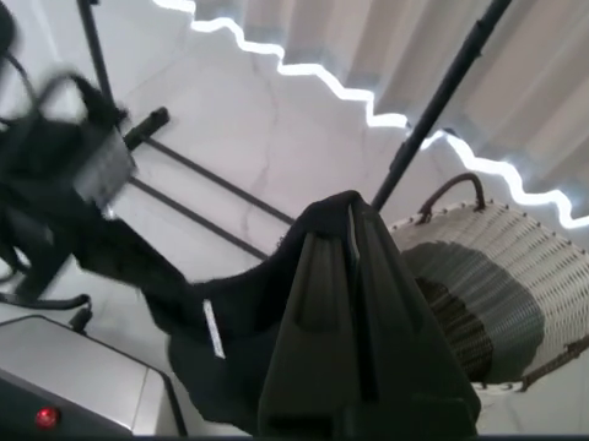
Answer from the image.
Of the spot at pixel x=192, y=118 and the spot at pixel x=573, y=414, the one with the larger depth is the spot at pixel x=192, y=118.
From the lens, the spot at pixel x=492, y=50 is about 3.7 feet away.
Going straight from the spot at pixel x=573, y=414 to the spot at pixel x=577, y=212 covers 2.1 feet.
The 3D distance between the spot at pixel x=204, y=130 and the spot at pixel x=492, y=50 comes to 3.0 feet.
Seen from the camera, the spot at pixel x=504, y=418 lies at a depth of 3.2 feet.
The range from the camera to the spot at pixel x=204, y=130 is 4.2 feet.
The spot at pixel x=577, y=212 appears at a camera distance of 4.2 feet.
In this image, the depth of the spot at pixel x=422, y=49 is roughly 3.9 feet.
